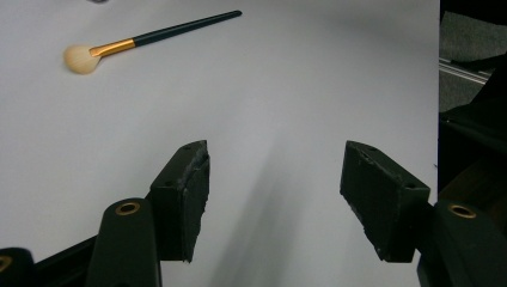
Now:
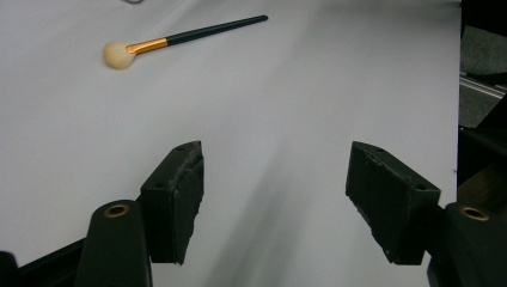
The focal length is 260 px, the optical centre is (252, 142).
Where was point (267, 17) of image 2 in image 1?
[240, 12]
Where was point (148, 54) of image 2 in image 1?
[115, 56]
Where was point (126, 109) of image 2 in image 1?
[91, 117]
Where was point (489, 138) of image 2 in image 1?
[472, 127]
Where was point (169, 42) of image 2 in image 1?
[136, 43]
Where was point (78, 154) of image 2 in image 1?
[38, 169]
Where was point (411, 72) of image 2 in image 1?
[391, 64]
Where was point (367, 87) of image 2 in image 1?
[346, 83]
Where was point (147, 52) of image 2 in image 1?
[113, 54]
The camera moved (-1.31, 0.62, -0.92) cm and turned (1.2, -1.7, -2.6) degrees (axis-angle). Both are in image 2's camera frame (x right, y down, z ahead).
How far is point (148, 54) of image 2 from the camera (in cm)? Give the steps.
In image 1: (115, 56)
Lens distortion: small
Corrected for the turn = (115, 56) rotated by (-1.2, 1.7, 2.6) degrees = (129, 57)
Shift in x = 129 − 148 = -19 px
Pixels from centre = 129 − 252 = -123 px
Depth = (focal length × move right − pixels from centre × move ahead) ÷ shift = (260 × (-1.31) − (-123) × (-0.92)) ÷ (-19) = (-340.6 − 113.16) ÷ (-19) = -453.76 ÷ (-19) = 23.9 cm
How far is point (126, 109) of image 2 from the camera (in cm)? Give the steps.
In image 1: (91, 117)
Lens distortion: small
Corrected for the turn = (91, 117) rotated by (-1.2, 1.7, 2.6) degrees = (103, 116)
Shift in x = 103 − 126 = -23 px
Pixels from centre = 103 − 252 = -149 px
Depth = (focal length × move right − pixels from centre × move ahead) ÷ shift = (260 × (-1.31) − (-149) × (-0.92)) ÷ (-23) = (-340.6 − 137.08) ÷ (-23) = -477.68 ÷ (-23) = 20.8 cm
